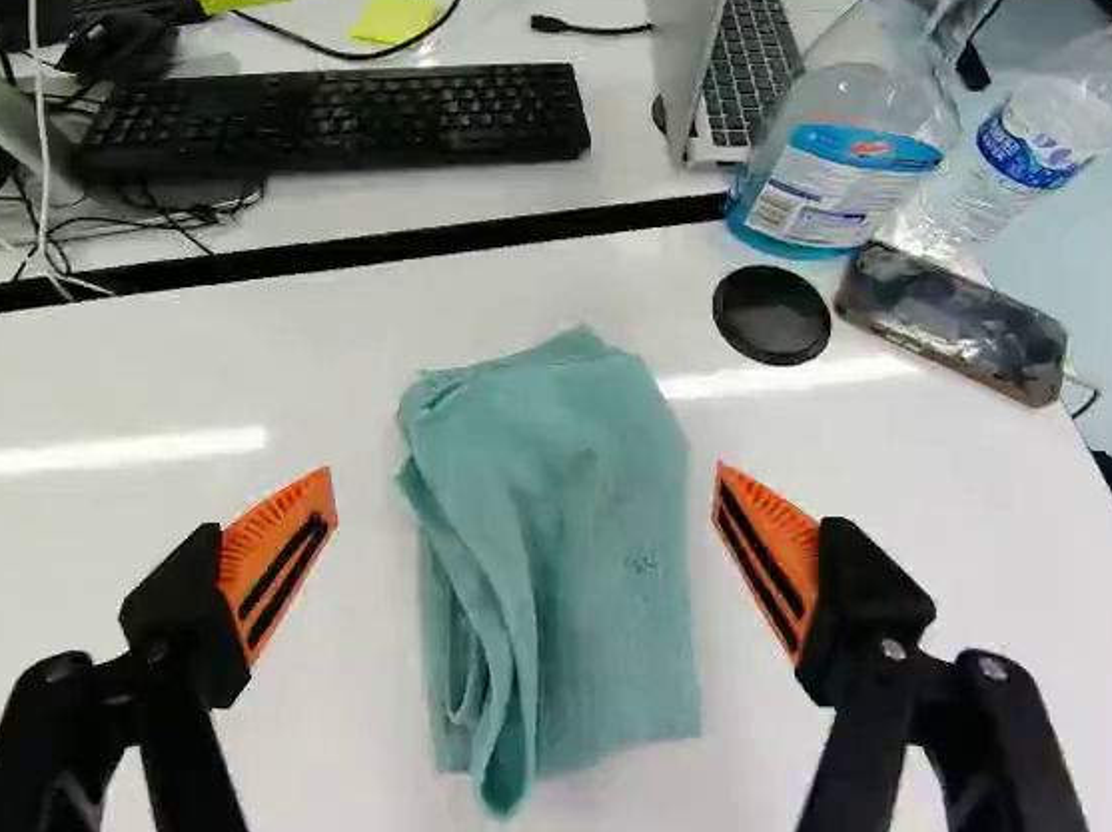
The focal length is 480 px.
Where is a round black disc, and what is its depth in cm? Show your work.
Pixel: (769, 316)
Opposite edges: (713, 316), (829, 316)
Size in pixels = 829 - 713 = 116 px
Physical size ≈ 9.0 cm
Depth = focal length * physical size / size in pixels = 480 * 9.0 / 116 = 37.2 cm
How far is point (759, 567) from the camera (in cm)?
14.5
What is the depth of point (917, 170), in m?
0.302
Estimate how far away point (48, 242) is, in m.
0.394
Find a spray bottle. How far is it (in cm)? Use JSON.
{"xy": [839, 176], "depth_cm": 31.3}
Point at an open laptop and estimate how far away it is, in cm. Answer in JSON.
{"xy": [749, 46], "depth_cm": 46.8}
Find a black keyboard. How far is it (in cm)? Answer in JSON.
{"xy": [338, 116], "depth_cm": 41.7}
